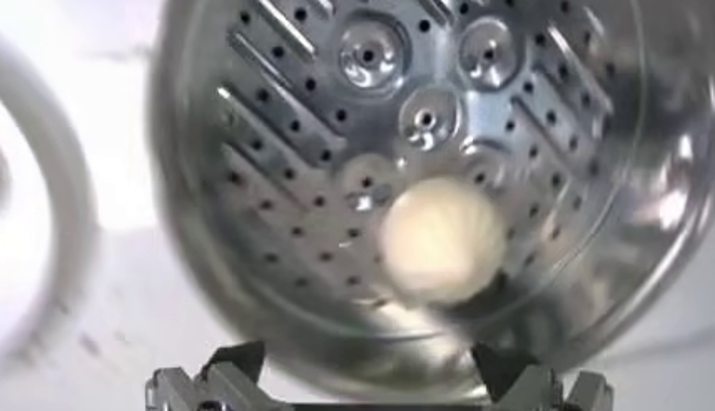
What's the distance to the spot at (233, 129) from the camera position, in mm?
311 mm.
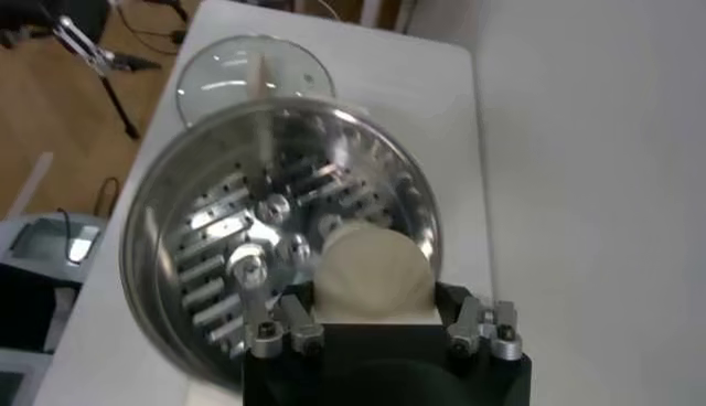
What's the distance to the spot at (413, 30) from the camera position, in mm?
1556 mm.
